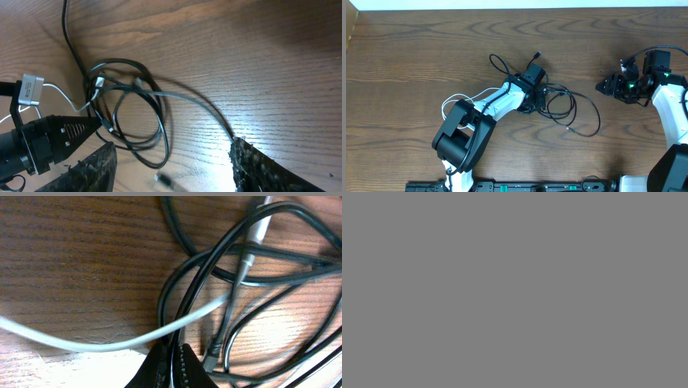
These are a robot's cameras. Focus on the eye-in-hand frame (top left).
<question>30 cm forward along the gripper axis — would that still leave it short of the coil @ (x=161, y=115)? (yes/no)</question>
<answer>no</answer>
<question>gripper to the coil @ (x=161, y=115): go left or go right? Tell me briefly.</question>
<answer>Looks like left.</answer>
